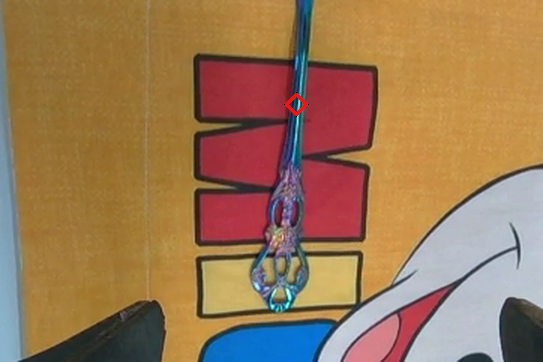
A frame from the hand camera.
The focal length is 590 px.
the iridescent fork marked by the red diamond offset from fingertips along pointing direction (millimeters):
109
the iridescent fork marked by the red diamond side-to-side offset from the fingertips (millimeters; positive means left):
14
